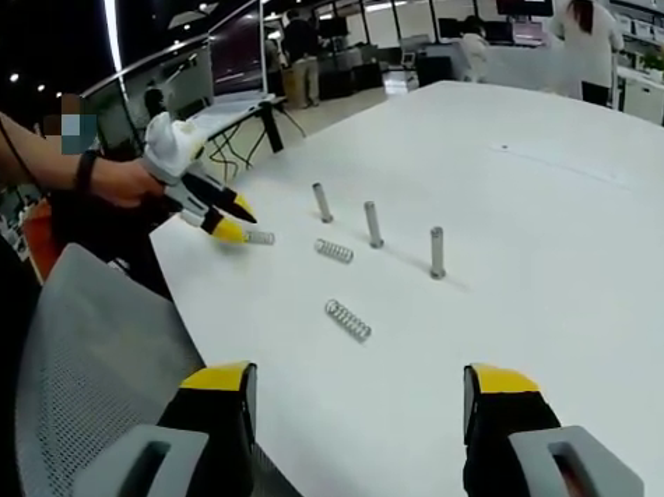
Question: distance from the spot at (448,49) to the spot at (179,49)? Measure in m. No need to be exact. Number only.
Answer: 4.91

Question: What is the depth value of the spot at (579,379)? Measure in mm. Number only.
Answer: 157

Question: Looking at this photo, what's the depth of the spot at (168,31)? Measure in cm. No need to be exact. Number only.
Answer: 390

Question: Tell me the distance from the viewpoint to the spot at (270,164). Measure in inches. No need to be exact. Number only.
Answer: 26

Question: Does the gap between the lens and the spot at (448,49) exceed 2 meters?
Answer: yes

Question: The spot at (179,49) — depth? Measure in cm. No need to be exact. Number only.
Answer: 425

